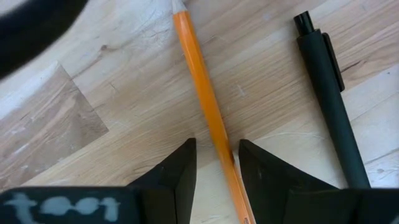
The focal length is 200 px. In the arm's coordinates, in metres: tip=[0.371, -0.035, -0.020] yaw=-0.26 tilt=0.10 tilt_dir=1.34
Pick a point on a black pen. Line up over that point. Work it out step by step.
Black pen: at (330, 106)
Where the gripper would land: (219, 149)
Offset right in the image ≈ 0.046 m
Offset up in the image ≈ 0.027 m
Image right, in the arm's axes = (cos(yaw), sin(yaw)) = (cos(-0.26), sin(-0.26)) = (0.966, -0.257)
Image up, in the arm's axes = (-sin(yaw), cos(yaw)) = (0.257, 0.966)
Move = offset right × image right + offset up × image up = 0.046 × (0.966, -0.257) + 0.027 × (0.257, 0.966) = (0.051, 0.014) m
Target = tip + move = (0.371, -0.035) + (0.051, 0.014) = (0.422, -0.021) m
Length of the move = √(0.051² + 0.014²) = 0.053 m
Lined up to begin with (within 0.02 m)? 0.053 ≥ 0.02, so no
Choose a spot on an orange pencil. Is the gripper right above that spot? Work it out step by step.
Orange pencil: at (209, 112)
Where the gripper would land: (219, 149)
Offset right in the image ≈ -0.006 m
Offset up in the image ≈ 0.024 m
Image right, in the arm's axes = (cos(yaw), sin(yaw)) = (cos(-0.26), sin(-0.26)) = (0.966, -0.257)
Image up, in the arm's axes = (-sin(yaw), cos(yaw)) = (0.257, 0.966)
Move = offset right × image right + offset up × image up = -0.006 × (0.966, -0.257) + 0.024 × (0.257, 0.966) = (0.000, 0.025) m
Target = tip + move = (0.371, -0.035) + (0.000, 0.025) = (0.371, -0.010) m
Length of the move = √(0.000² + 0.025²) = 0.025 m
Lined up (within 0.02 m)? 0.025 ≥ 0.02, so no
